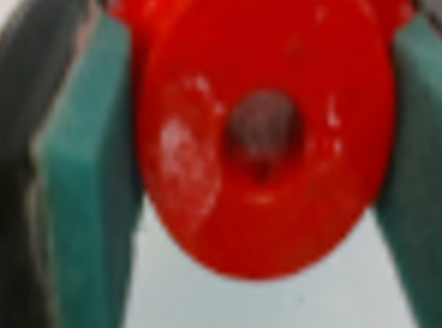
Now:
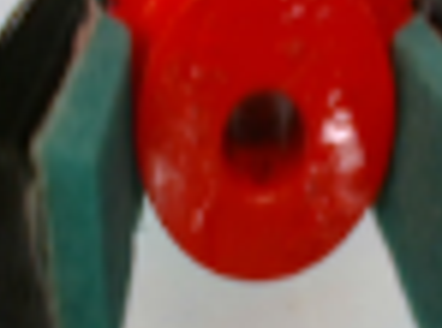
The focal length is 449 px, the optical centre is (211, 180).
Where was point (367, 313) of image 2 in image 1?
out of view
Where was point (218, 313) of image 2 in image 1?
out of view
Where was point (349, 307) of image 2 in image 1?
out of view
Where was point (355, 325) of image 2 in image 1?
out of view
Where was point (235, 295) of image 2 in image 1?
out of view
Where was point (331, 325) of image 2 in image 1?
out of view
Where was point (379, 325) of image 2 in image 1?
out of view
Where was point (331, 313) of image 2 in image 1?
out of view
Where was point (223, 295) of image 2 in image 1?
out of view
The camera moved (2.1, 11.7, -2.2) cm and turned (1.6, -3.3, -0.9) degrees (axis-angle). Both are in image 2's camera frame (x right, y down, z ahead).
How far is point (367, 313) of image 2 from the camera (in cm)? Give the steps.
Match in image 1: out of view, so can't triangulate
Estimated depth ≈ 30.6 cm
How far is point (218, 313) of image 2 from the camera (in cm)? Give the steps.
Match in image 1: out of view, so can't triangulate
Estimated depth ≈ 30.3 cm
